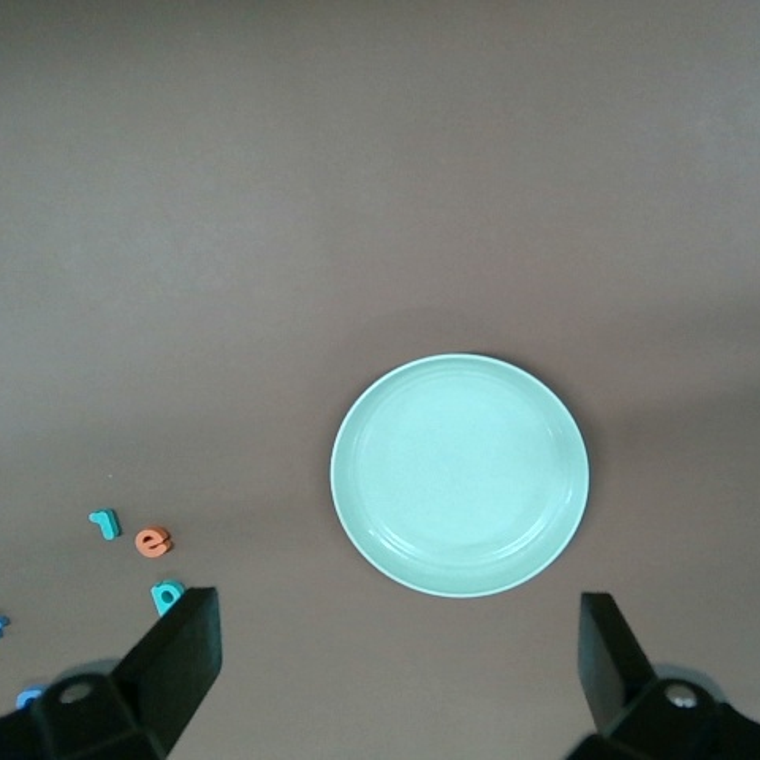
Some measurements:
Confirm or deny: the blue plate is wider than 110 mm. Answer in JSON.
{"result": true}
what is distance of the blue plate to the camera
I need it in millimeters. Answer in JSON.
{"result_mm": 489}
